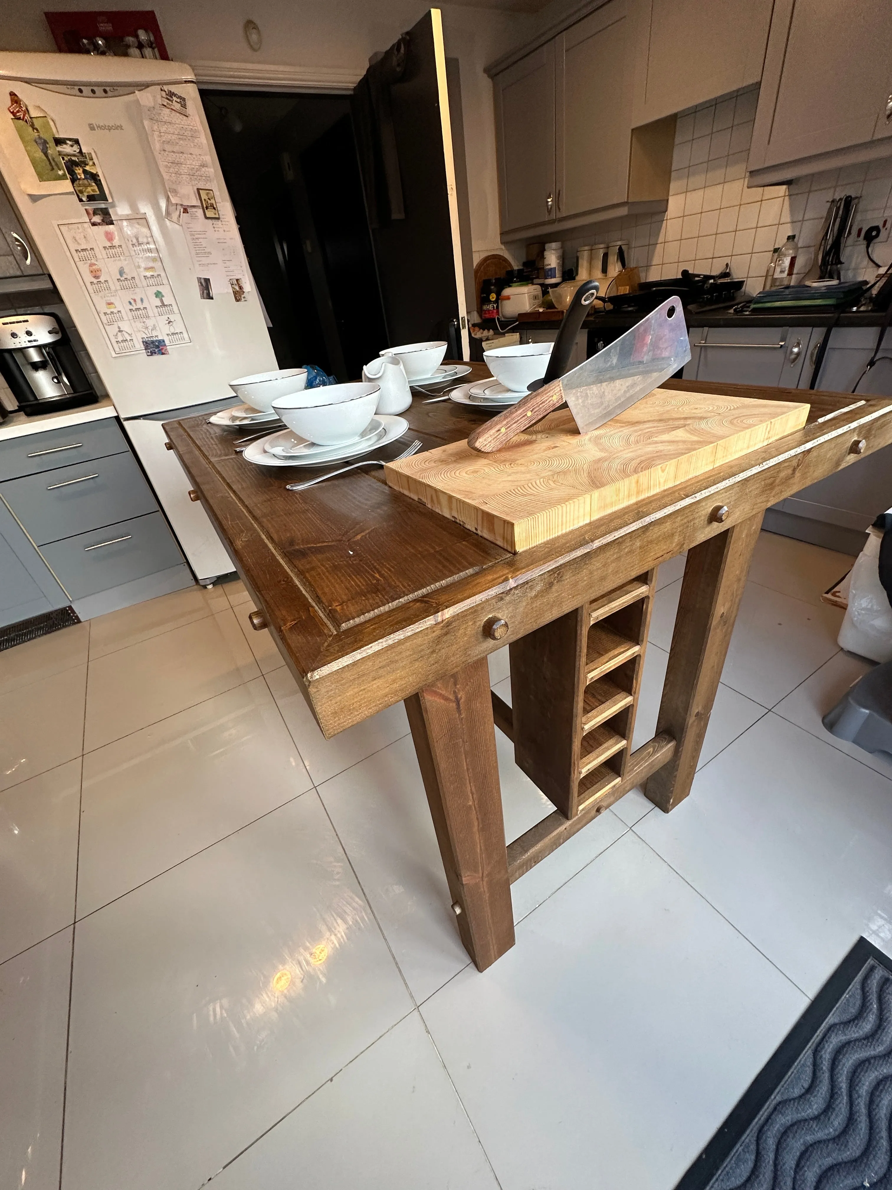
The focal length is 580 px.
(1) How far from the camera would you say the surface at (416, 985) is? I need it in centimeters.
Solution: 103.6 centimetres
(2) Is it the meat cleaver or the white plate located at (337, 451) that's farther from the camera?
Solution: the white plate
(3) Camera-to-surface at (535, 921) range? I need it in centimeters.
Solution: 110.8 centimetres
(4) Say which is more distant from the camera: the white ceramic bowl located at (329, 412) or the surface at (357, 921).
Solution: the surface at (357, 921)
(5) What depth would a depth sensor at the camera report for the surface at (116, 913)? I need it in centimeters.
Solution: 121.1 centimetres
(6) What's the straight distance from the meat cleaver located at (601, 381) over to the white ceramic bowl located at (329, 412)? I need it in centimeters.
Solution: 35.6 centimetres
